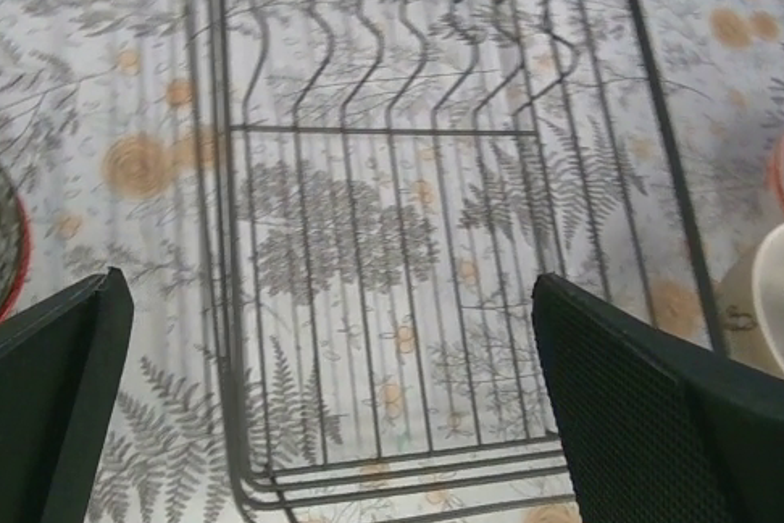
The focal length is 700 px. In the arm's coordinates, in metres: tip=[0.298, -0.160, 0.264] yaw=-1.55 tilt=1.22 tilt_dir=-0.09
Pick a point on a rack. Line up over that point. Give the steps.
Rack: at (431, 176)
Going straight down, the gripper lands at: (198, 372)
Offset right in the picture ≈ 0.144 m
Offset up in the picture ≈ 0.129 m
Picture right, in the arm's axes = (cos(yaw), sin(yaw)) = (cos(-1.55), sin(-1.55)) = (0.021, -1.000)
Picture up, in the arm's axes = (-sin(yaw), cos(yaw)) = (1.000, 0.021)
Move = offset right · picture right + offset up · picture up = 0.144 · (0.021, -1.000) + 0.129 · (1.000, 0.021) = (0.132, -0.141) m
Goal = tip + move = (0.298, -0.160) + (0.132, -0.141) = (0.430, -0.301) m
Length of the move = √(0.132² + (-0.141)²) = 0.193 m
Lined up to begin with (within 0.02 m)? 0.193 ≥ 0.02, so no
